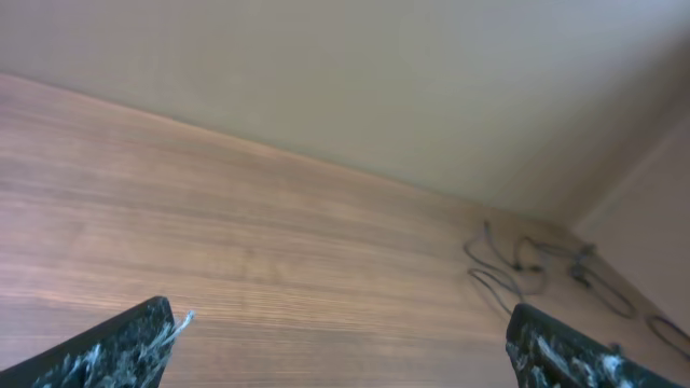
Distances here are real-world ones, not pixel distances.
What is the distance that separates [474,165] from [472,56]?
253 millimetres

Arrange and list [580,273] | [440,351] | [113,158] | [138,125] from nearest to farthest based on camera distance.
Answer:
[440,351], [113,158], [138,125], [580,273]

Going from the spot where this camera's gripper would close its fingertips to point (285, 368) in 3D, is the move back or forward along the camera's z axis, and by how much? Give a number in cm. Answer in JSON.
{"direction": "forward", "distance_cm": 21.7}

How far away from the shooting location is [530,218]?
939mm

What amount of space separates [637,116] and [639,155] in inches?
4.82

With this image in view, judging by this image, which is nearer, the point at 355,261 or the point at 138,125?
the point at 355,261

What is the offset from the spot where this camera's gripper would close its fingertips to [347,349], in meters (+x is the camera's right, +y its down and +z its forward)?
(0.003, 0.124, 0.261)

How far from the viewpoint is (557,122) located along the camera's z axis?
78.3cm

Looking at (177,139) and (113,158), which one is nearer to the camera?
(113,158)

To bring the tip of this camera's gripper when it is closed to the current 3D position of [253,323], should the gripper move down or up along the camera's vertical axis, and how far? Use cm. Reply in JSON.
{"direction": "down", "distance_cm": 9.0}

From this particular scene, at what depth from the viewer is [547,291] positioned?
0.640m

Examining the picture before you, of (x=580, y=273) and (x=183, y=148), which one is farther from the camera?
(x=580, y=273)

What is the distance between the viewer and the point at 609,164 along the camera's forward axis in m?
0.895

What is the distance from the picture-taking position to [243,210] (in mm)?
464

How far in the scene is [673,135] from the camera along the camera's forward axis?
837mm

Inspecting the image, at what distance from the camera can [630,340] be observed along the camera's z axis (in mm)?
622

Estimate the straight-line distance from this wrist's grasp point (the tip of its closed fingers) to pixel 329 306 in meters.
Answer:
0.311

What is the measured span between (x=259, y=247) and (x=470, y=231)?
1.517 feet

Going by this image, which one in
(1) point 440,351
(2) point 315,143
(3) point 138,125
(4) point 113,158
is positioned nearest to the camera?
(1) point 440,351

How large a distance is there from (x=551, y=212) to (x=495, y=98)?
434 millimetres

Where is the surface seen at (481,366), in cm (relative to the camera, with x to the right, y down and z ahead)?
(16.3, 20.6, 41.5)

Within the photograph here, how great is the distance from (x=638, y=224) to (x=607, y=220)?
7.4 cm

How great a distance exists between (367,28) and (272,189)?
0.308m

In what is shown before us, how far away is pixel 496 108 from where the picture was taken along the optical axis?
0.727 m

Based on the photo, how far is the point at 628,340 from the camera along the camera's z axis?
618mm

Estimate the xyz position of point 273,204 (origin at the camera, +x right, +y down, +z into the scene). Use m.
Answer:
(-0.104, 0.013, 0.504)

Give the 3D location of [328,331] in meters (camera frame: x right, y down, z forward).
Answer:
(-0.018, 0.142, 0.365)
